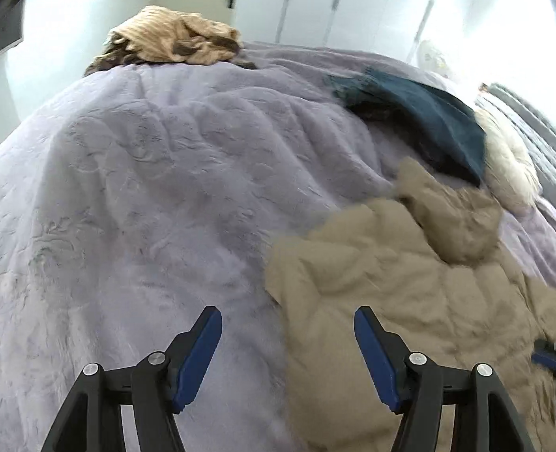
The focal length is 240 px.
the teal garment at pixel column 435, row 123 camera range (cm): 37.8
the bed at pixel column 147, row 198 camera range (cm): 19.5
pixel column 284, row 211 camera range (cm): 22.9
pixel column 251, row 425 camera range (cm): 14.2
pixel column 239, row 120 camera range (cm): 24.3
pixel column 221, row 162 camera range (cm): 22.5
